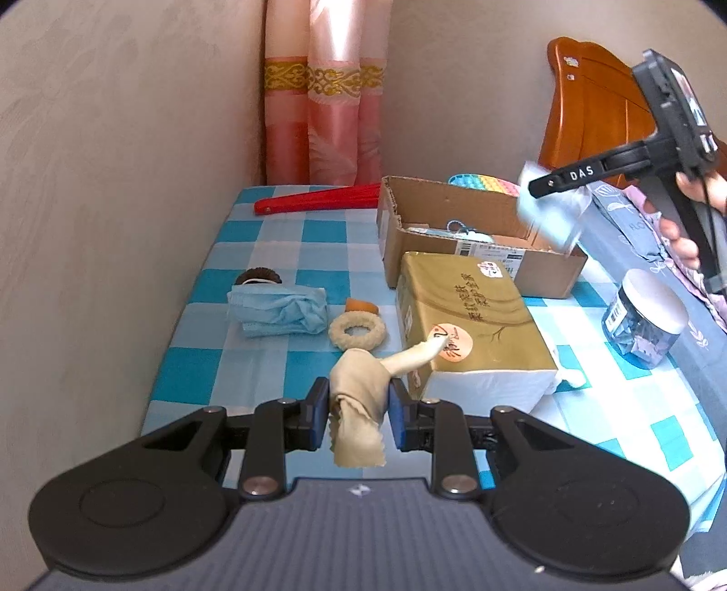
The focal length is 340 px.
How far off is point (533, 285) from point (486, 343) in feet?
0.58

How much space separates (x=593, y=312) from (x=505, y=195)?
191 millimetres

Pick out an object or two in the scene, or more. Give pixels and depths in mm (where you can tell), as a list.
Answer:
- soft tan cloth (359, 400): 133 mm
- fluffy ring (357, 330)
- checked table (273, 255): 378 mm

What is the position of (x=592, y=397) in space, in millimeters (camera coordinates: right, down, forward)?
(216, 85, 253)

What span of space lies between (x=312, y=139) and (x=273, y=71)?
162 millimetres

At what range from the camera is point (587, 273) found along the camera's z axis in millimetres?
417

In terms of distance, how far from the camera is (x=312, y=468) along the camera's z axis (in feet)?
0.66

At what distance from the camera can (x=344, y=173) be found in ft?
1.95

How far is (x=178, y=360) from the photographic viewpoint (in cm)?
25.6

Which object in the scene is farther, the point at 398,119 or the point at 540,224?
the point at 398,119

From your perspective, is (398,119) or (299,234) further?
(398,119)

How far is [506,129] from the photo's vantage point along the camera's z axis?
1100 mm

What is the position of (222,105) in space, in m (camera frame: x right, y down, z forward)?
(-0.181, -0.262, 0.362)

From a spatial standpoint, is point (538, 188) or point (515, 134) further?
point (515, 134)

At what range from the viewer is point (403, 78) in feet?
3.19

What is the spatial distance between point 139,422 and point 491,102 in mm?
1350

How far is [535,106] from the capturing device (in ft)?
3.36

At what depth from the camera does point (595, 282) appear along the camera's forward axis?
1.317 ft
